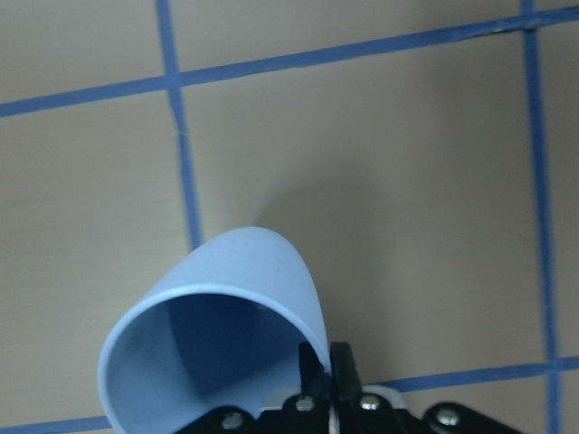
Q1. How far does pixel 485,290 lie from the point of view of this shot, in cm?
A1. 30.2 cm, roughly.

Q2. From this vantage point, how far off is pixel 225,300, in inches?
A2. I'd say 10.5 in.

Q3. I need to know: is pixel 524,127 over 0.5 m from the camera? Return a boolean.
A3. False

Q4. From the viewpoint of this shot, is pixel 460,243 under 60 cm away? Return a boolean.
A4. True

